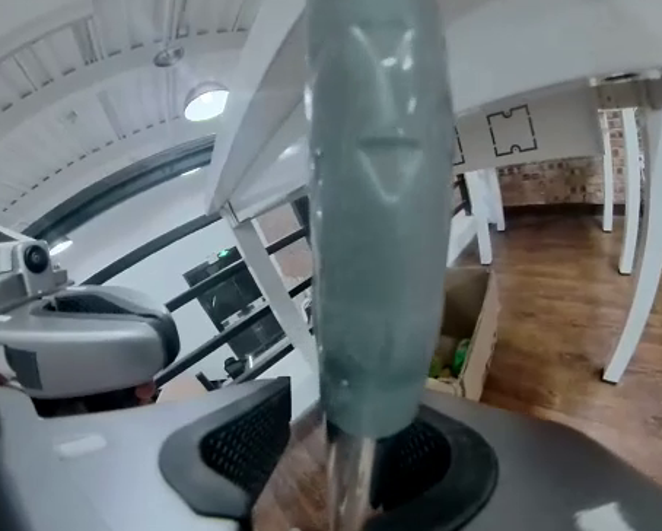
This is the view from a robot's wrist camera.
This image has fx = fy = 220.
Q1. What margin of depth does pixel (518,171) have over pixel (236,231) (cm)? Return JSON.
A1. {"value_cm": 78}

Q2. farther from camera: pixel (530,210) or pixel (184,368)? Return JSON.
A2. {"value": "pixel (530,210)"}

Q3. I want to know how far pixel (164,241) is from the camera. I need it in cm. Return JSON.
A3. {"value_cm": 52}

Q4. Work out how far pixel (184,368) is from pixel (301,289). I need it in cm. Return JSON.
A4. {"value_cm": 47}

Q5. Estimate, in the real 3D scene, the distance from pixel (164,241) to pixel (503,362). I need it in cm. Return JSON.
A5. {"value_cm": 108}

